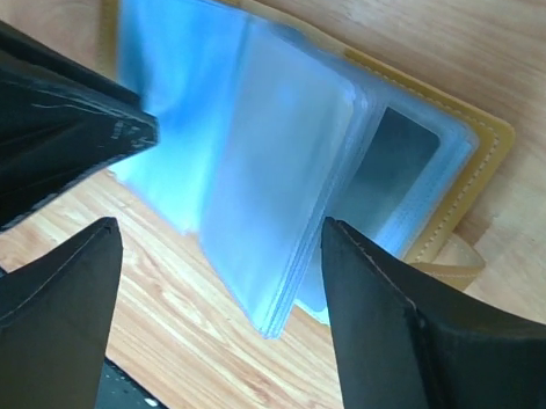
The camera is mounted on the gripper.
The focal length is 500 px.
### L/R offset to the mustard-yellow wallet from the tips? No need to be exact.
right: 3 centimetres

